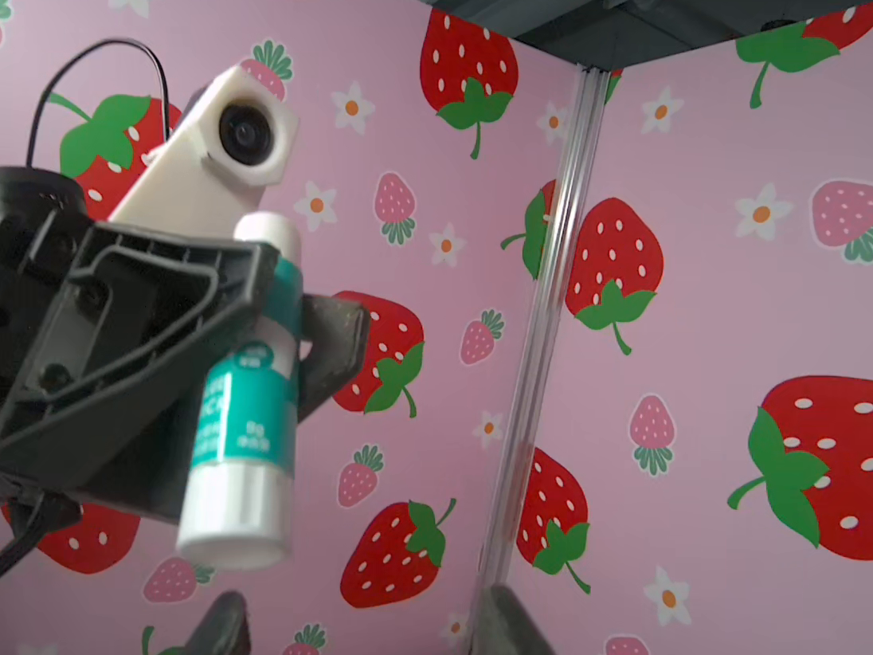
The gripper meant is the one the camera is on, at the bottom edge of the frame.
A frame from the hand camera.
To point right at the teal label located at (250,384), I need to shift 0.023 m left and 0.030 m up.
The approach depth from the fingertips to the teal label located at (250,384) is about 0.027 m.
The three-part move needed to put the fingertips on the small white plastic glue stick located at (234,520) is 0.021 m left, 0.022 m up and 0.001 m forward.
